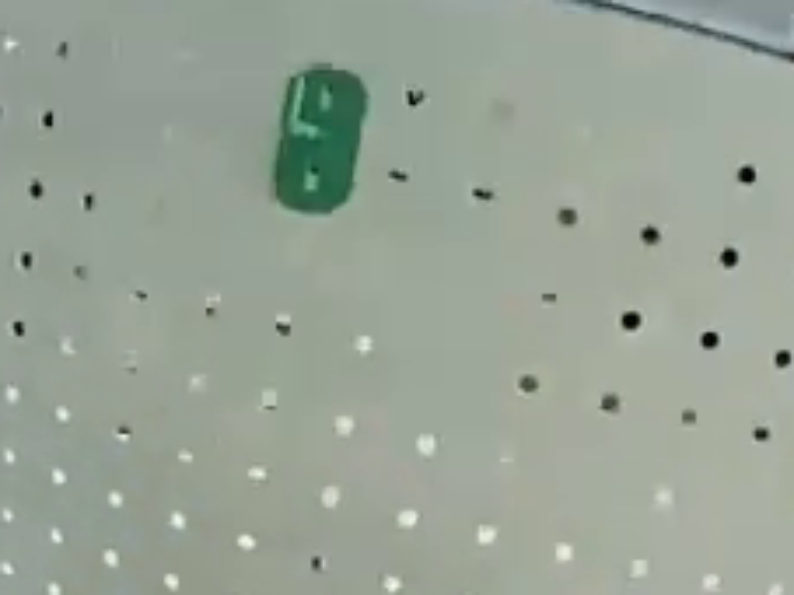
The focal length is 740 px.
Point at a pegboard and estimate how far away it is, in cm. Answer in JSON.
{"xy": [369, 404], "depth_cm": 22.9}
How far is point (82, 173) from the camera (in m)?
0.238
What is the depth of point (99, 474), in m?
0.251
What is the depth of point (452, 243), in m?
0.219
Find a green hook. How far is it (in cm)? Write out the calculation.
Position in the image: (320, 138)
Edge pixels: (307, 210), (331, 68)
Apparent span = √((331 - 307)² + (210 - 68)²) = 144 px
Actual span ≈ 4.4 cm
Distance from the camera = focal length × actual span / apparent span = 740 × 4.4 / 144 = 22.6 cm
